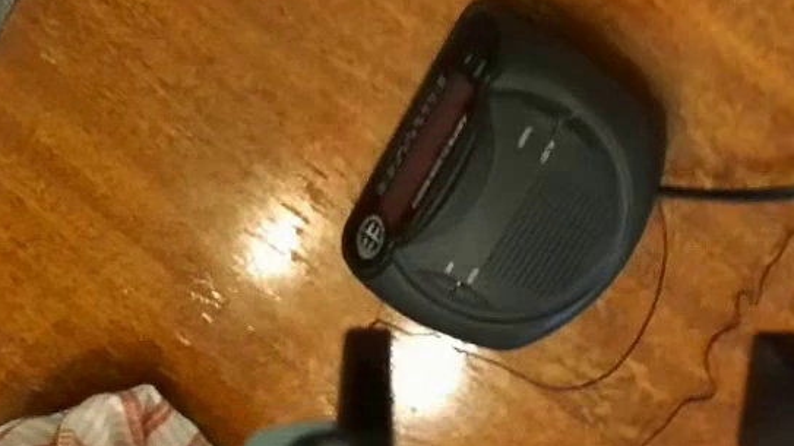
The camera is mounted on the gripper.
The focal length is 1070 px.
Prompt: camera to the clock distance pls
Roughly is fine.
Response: 423mm.

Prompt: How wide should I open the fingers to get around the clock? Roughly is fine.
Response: 111mm.

